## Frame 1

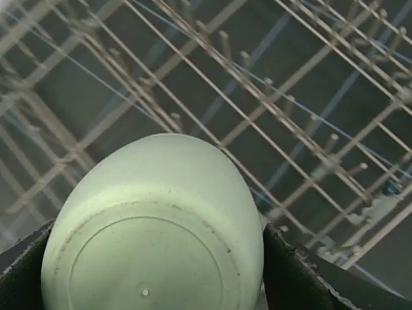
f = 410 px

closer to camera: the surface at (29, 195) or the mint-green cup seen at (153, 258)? the mint-green cup seen at (153, 258)
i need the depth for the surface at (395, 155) 17.2 inches
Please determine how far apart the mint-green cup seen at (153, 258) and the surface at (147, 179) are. 0.8 inches
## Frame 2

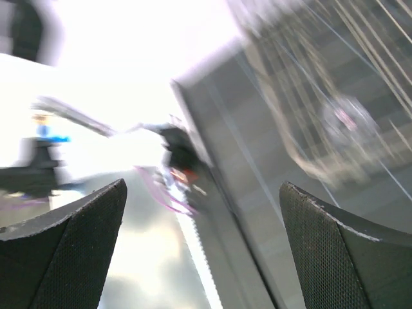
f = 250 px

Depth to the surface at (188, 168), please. 25.1 inches
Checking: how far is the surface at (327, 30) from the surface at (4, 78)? 25.7 inches
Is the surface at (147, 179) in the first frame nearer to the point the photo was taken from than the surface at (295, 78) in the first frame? yes
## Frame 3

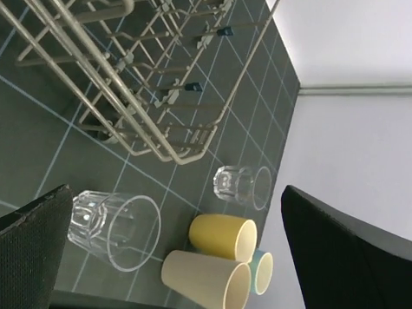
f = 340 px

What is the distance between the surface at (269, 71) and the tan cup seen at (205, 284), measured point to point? 22.2 inches
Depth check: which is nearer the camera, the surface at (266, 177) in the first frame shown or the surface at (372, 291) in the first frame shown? the surface at (372, 291) in the first frame shown
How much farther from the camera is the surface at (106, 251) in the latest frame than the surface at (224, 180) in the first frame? 9.0 inches
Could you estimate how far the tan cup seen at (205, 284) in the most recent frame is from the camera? 19.9 inches
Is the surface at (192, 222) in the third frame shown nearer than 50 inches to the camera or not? yes
